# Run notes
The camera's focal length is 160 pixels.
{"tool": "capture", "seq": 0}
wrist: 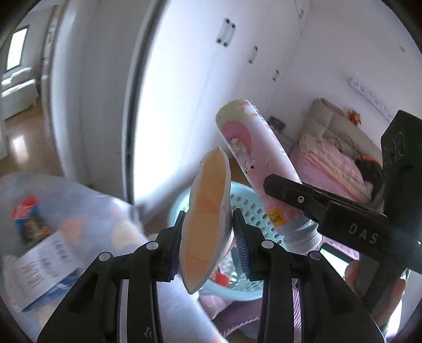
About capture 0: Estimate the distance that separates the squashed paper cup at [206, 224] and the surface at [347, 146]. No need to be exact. 2191mm
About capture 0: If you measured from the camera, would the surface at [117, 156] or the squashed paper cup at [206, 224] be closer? the squashed paper cup at [206, 224]
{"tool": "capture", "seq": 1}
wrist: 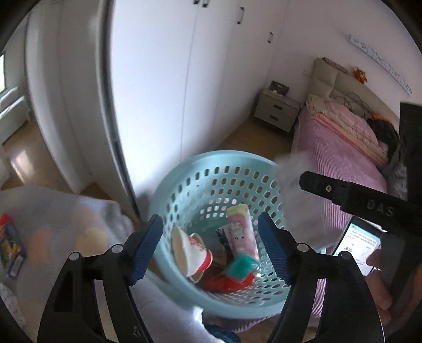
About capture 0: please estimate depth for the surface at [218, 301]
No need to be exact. 359mm
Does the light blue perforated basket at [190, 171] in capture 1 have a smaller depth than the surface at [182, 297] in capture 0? no
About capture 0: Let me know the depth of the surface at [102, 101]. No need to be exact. 480mm
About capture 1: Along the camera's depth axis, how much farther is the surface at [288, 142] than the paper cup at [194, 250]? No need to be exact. 1514mm
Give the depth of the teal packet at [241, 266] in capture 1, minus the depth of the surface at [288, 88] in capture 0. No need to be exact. -1506mm
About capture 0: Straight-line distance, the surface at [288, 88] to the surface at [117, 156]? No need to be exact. 2141mm
